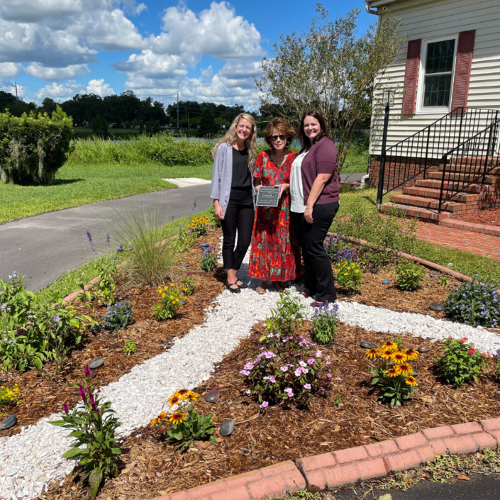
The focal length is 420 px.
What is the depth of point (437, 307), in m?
4.078
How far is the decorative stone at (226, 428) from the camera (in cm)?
241.2
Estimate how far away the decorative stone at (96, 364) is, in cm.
312.5
